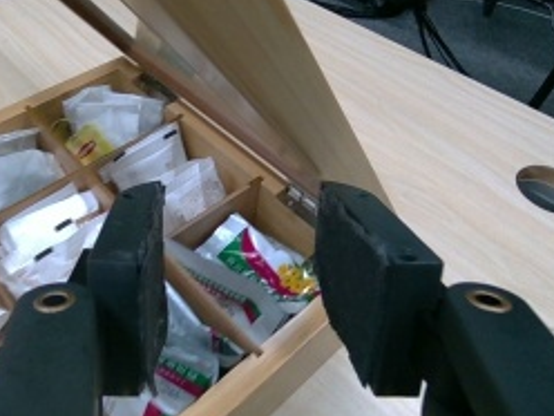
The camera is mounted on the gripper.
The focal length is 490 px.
Query: Of pixel (260, 320) and pixel (367, 249), which lies nearer to the camera?
Result: pixel (367, 249)
Query: Report the depth value at pixel (188, 202).
Result: about 10.8 inches
Query: If I'm looking through this camera, how far away is pixel (340, 81)?
Result: about 18.1 inches
Query: Say the depth of pixel (394, 323).
Result: about 3.1 inches
Query: quick check: pixel (387, 269) or pixel (266, 166) closer to cam?
Result: pixel (387, 269)
